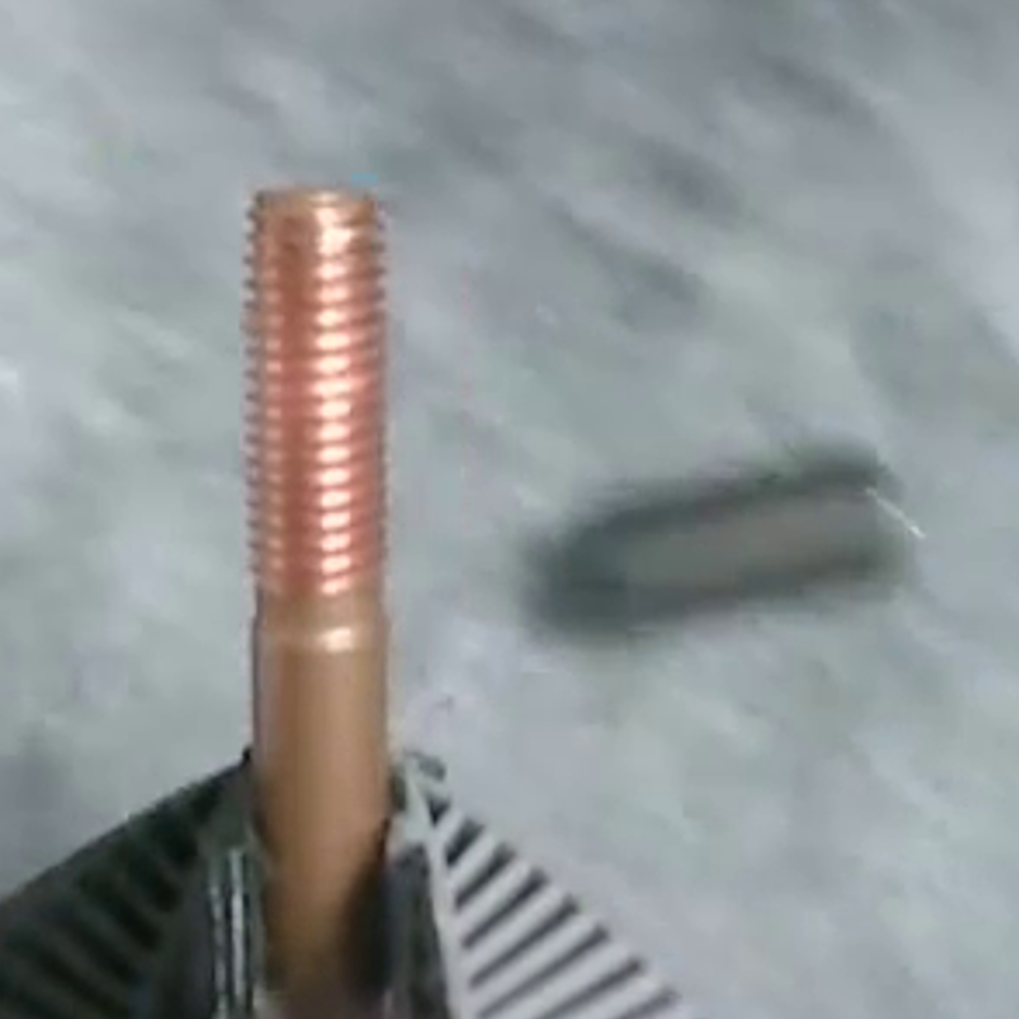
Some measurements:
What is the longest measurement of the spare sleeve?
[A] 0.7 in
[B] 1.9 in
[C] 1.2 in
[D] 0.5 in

[B]

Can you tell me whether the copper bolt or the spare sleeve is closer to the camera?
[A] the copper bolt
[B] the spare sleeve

[A]

